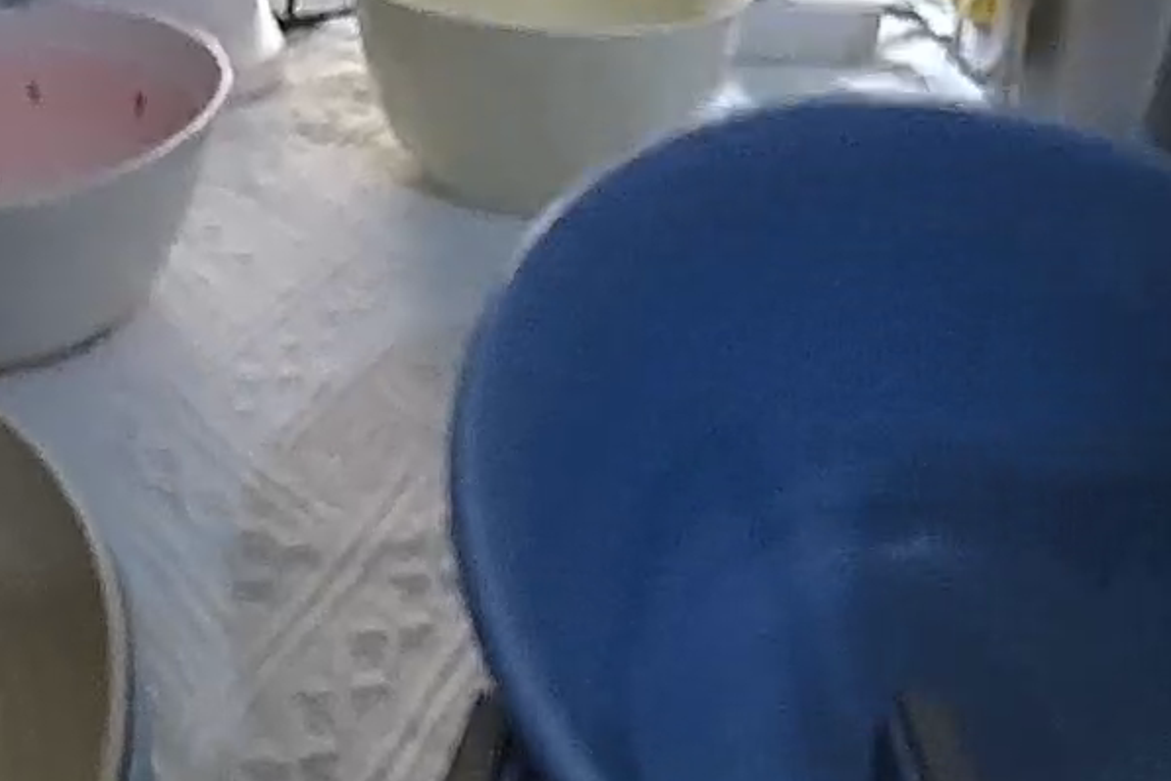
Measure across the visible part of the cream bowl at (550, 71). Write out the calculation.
Physical size: about 10.1 cm
Edges: (367, 63), (730, 63)
Apparent size = 730 - 367 = 363 px
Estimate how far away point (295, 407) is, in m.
0.26
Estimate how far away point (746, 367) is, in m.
0.19
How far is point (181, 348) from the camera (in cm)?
27.0
